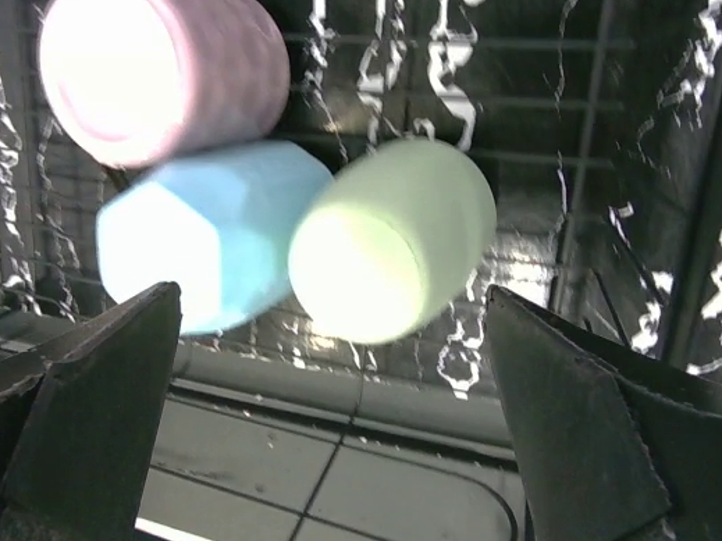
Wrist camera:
Would a small leftward shift of the gripper, as seen by the wrist camera, take it away from or toward the mauve cup at [164, 64]? toward
Sweeping your eyes across from the left edge, would the mauve cup at [164, 64] be seen before or after the midpoint? before
